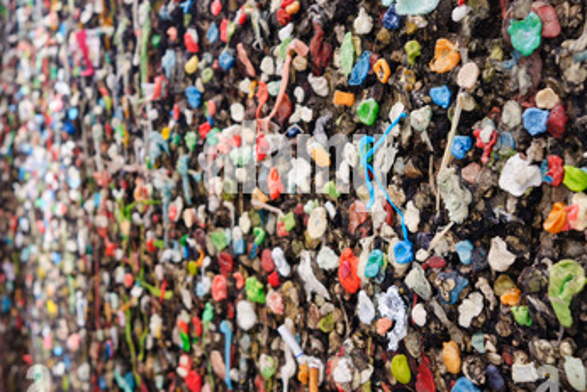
Operator: For this photo, is the stretched gum strand located at (285, 73) or the green gum wad located at (565, 287) closer to the camera?
Robot: The green gum wad
Operator: To pick up the stretched gum strand located at (285, 73), how wide is it across?
Robot: Roughly 0.3 inches
Operator: How long is the green gum wad located at (565, 287) from one end to the other?
Robot: Roughly 1.8 inches
Operator: Determine the distance from the hanging gum string located at (370, 168) to the green gum wad located at (565, 287).
Robot: Roughly 7.6 inches
